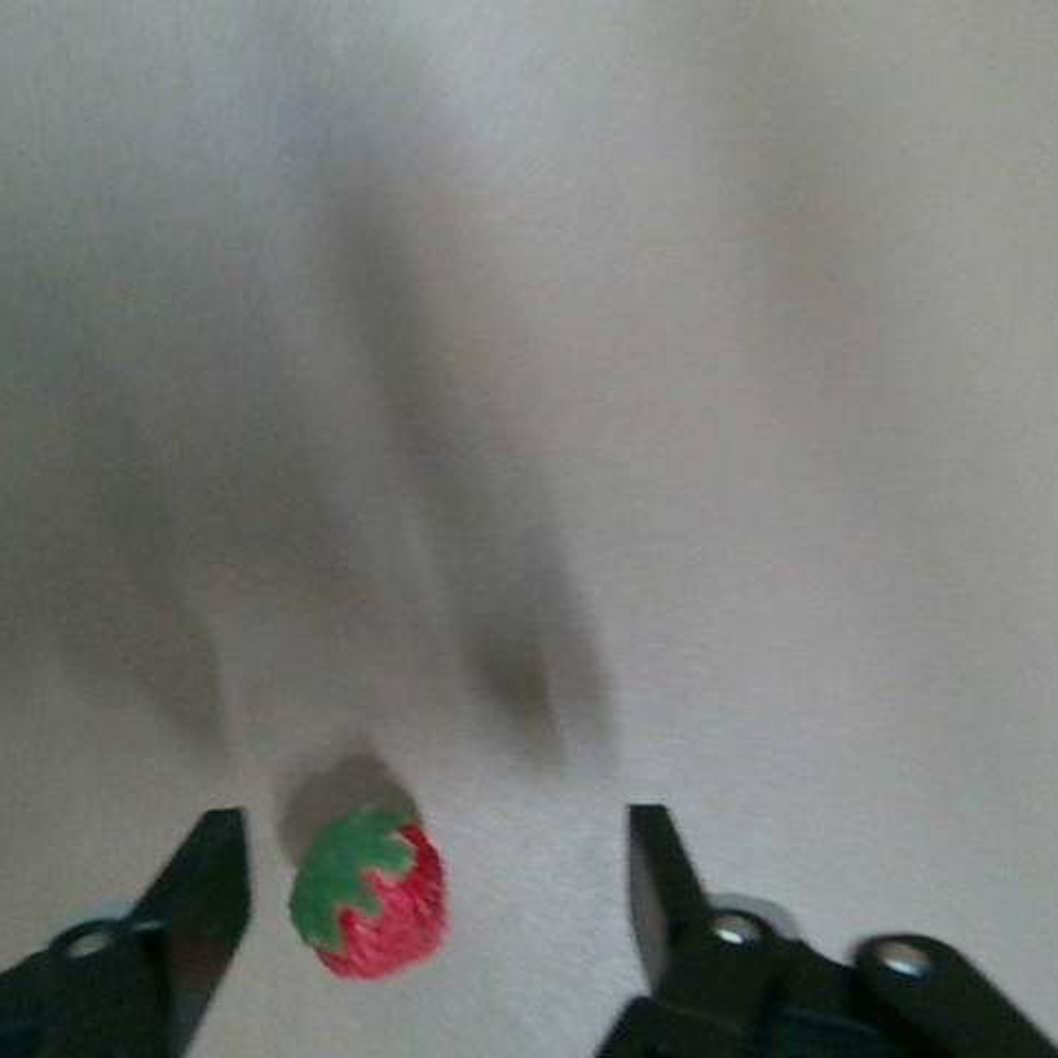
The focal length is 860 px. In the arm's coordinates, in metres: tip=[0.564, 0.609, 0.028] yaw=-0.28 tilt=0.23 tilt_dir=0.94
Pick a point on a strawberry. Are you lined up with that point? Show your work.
Strawberry: at (369, 887)
Spot straight below the gripper: (436, 813)
Error right in the picture ≈ -0.013 m
Error up in the picture ≈ -0.010 m
Picture right, in the arm's axes = (cos(yaw), sin(yaw)) = (cos(-0.28), sin(-0.28)) = (0.961, -0.276)
Picture up, in the arm's axes = (-sin(yaw), cos(yaw)) = (0.276, 0.961)
Move = error right * picture right + error up * picture up = -0.013 * (0.961, -0.276) + (-0.010) * (0.276, 0.961) = (-0.015, -0.006) m
Goal = tip + move = (0.564, 0.609) + (-0.015, -0.006) = (0.549, 0.603) m
Length of the move = sqrt((-0.015)^2 + (-0.006)^2) = 0.016 m
Lined up (within 0.02 m)? 0.016 < 0.02, so yes
